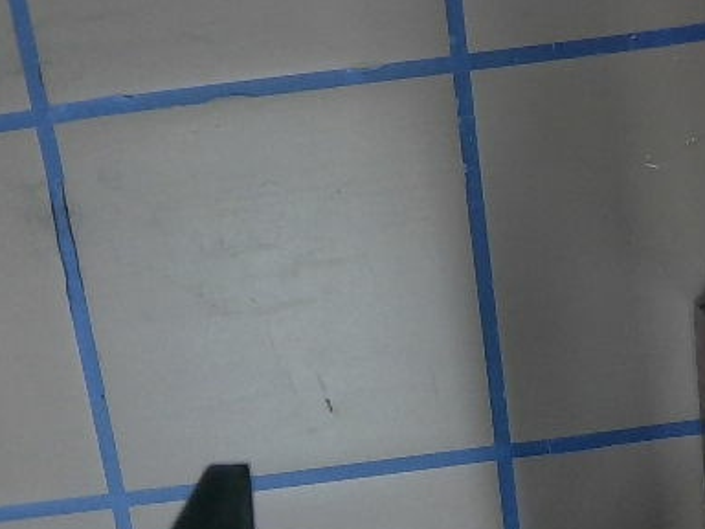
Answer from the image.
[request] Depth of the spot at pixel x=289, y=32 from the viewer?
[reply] 19.1 in.
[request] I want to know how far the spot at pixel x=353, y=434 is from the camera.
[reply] 20.6 in.
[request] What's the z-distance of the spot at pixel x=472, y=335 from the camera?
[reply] 19.9 in.
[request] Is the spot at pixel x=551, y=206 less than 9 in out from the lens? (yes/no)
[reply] No.
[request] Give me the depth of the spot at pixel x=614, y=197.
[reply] 19.1 in.
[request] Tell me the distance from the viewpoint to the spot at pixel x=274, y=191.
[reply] 19.8 in.
